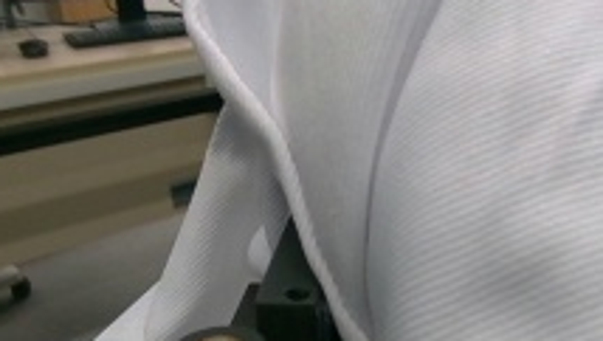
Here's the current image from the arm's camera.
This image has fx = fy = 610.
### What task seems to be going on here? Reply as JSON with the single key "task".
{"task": "handling a piece of white fabric"}

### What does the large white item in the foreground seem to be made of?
It seems to be made of woven fabric.

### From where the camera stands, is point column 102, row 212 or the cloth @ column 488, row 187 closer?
the cloth @ column 488, row 187

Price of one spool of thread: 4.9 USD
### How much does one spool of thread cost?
4.9 USD

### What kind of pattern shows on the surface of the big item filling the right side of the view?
It has fine, closely spaced ribbed lines running across it.

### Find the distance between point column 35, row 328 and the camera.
175.9 centimetres

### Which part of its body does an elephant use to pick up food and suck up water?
An elephant uses its trunk.

